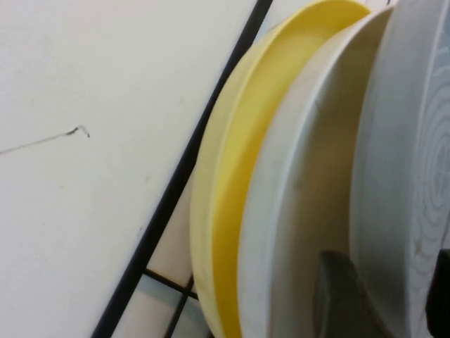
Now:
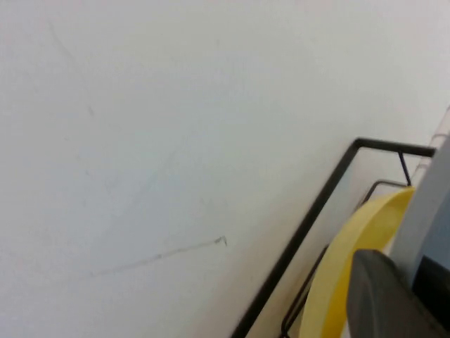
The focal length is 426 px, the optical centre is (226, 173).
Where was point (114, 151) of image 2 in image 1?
out of view
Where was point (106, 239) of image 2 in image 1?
out of view
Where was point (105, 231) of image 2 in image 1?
out of view
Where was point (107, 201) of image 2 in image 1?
out of view
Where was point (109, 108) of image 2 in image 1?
out of view
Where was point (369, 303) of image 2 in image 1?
on the gripper
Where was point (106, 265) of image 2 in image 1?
out of view
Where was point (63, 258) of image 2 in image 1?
out of view
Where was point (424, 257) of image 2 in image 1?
on the gripper
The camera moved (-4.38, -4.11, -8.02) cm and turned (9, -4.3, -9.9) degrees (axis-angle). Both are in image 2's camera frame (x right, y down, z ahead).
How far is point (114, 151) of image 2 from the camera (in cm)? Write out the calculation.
In image 1: out of view, so can't triangulate
Depth ≈ 21.6 cm
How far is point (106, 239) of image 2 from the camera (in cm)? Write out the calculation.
In image 1: out of view, so can't triangulate
Depth ≈ 21.9 cm
